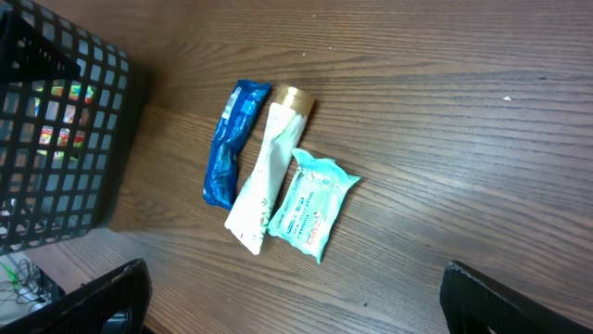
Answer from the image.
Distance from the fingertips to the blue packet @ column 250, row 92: 35.2 centimetres.
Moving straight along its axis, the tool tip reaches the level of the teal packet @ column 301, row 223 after 22.0 centimetres.
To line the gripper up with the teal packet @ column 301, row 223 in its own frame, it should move 0.8 centimetres to the right and 13.5 centimetres down.
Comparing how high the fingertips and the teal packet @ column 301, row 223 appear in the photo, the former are lower.
